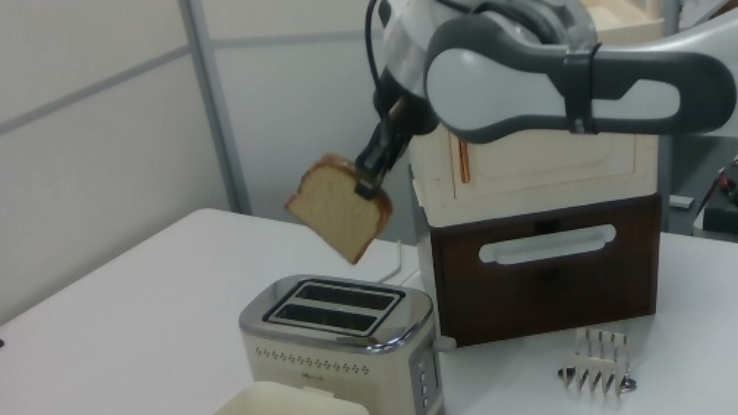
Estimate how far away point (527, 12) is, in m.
0.752
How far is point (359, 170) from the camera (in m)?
0.957
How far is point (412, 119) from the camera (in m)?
0.899
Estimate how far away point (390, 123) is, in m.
0.909
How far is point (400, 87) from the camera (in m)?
0.882
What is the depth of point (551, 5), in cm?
76.7
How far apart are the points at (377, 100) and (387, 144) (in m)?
0.046
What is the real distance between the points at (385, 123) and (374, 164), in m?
0.043
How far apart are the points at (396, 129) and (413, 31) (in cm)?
11.3
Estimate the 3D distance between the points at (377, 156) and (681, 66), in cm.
37.2
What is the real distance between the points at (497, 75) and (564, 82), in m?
0.055
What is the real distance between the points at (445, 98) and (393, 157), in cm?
23.7
